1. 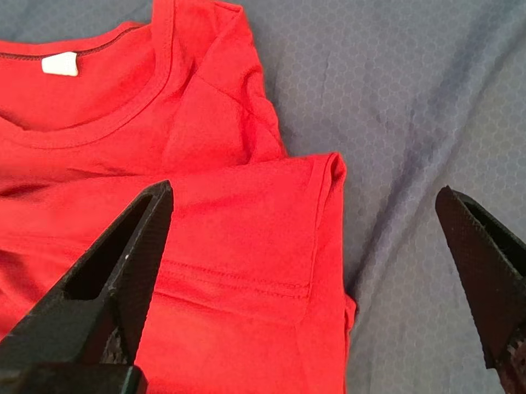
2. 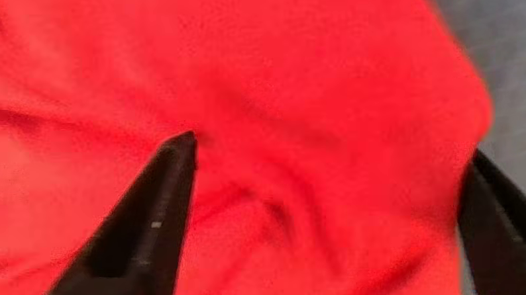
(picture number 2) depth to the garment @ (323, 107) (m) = 0.125
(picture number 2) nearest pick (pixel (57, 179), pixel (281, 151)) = pixel (281, 151)
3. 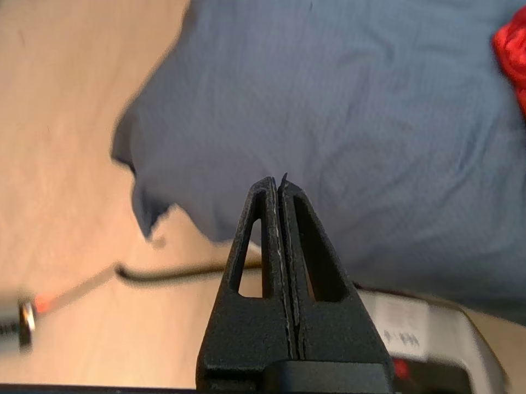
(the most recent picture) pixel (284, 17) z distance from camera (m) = 0.360
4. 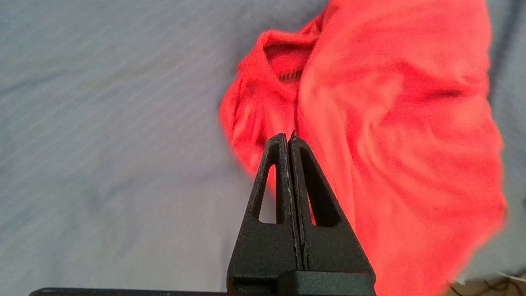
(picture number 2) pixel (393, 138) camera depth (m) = 0.120
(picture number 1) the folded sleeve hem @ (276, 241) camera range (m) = 0.224
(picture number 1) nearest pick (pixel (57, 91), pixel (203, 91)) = pixel (203, 91)
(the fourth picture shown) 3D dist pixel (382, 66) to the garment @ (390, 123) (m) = 0.045
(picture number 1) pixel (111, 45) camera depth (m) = 0.294
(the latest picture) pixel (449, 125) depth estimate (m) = 0.217
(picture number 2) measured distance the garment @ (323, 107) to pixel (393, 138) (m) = 0.022
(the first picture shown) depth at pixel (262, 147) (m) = 0.240
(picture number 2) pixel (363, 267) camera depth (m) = 0.131
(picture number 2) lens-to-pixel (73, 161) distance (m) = 0.149
